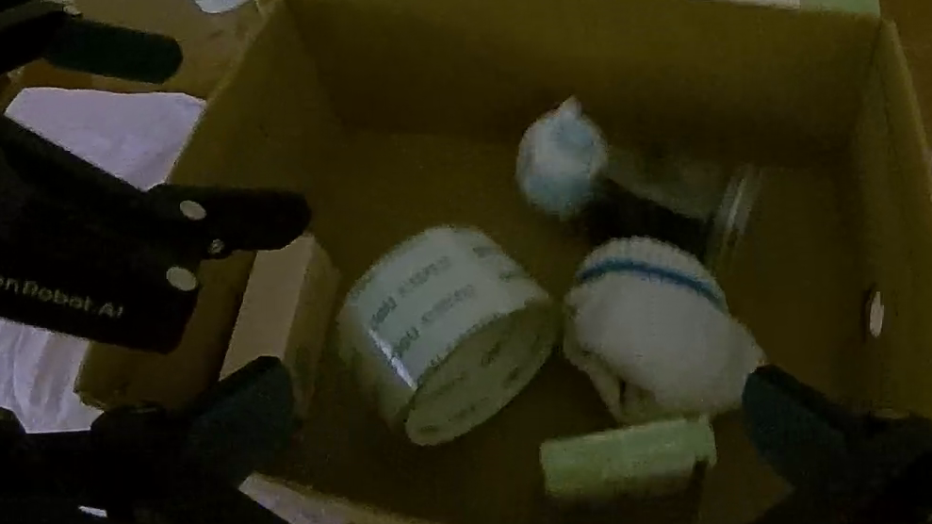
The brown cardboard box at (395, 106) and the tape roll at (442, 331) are 17.2 centimeters apart.
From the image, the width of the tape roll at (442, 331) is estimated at 7.4 centimeters.
